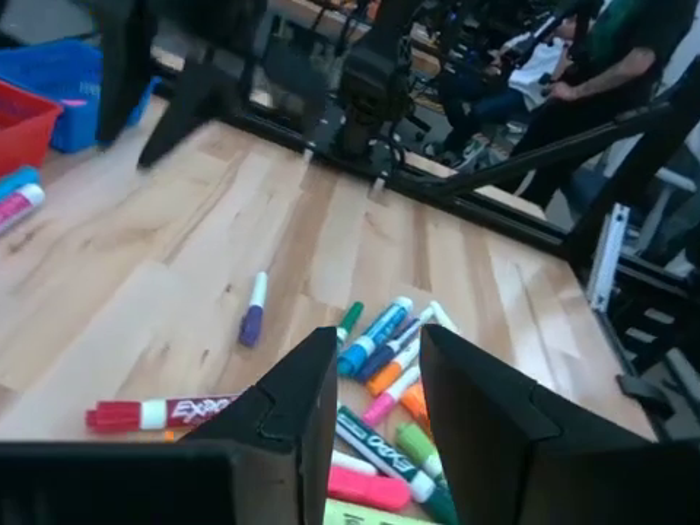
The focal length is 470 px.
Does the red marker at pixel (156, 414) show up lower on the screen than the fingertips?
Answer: Yes
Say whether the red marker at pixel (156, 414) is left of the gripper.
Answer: Yes
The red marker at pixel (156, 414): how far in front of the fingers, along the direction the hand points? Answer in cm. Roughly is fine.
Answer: 13 centimetres
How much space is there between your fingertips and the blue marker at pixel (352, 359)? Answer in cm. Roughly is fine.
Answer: 26 centimetres
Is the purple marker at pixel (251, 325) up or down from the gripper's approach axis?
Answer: Down
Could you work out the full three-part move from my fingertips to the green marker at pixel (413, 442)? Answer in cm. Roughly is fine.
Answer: 4 centimetres right / 17 centimetres down / 17 centimetres forward
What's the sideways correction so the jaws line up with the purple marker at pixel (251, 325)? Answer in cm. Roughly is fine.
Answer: 8 centimetres left
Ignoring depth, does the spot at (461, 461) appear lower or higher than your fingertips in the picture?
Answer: Lower
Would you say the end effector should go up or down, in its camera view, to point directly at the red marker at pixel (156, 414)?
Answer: Down
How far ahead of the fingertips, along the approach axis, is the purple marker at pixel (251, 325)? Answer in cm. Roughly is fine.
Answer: 23 centimetres
